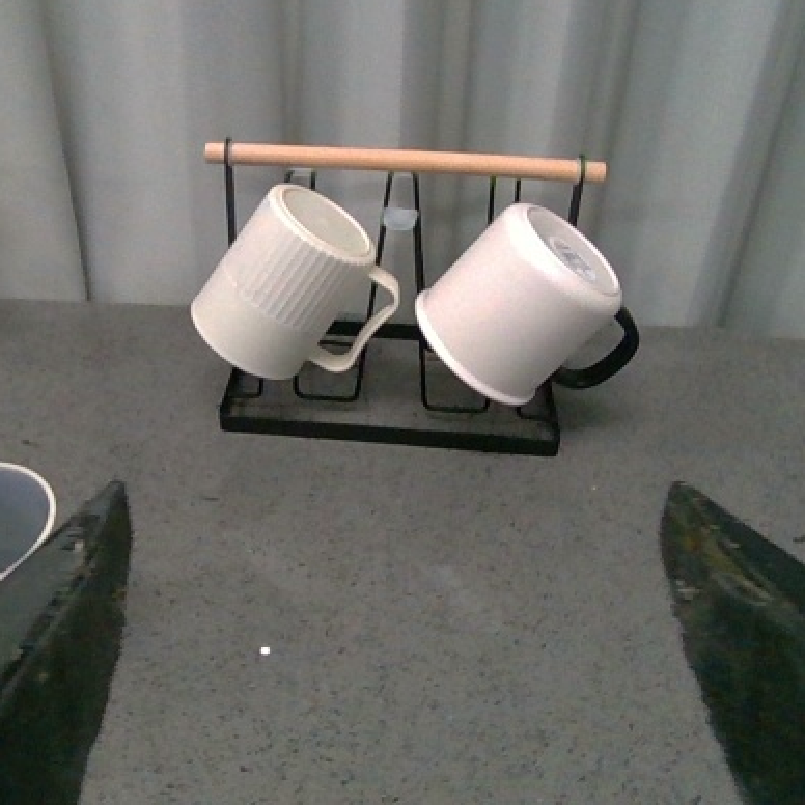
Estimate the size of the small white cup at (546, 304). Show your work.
Real size ~ 10.8 cm
Opposite edges: (469, 382), (598, 253)
Size in the image = sqrt((598 - 469)**2 + (382 - 253)**2) = 182 px
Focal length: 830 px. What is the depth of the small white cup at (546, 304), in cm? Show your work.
Distance = focal length * real size / size in the image = 830 * 10.8 / 182 = 49.3 cm
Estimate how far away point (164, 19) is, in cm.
58.5
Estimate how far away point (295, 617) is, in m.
0.430
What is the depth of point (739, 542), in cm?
8.5
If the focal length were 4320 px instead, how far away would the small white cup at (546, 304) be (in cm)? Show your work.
Distance = focal length * real size / size in the image = 4320 * 10.8 / 182 = 256.4 cm
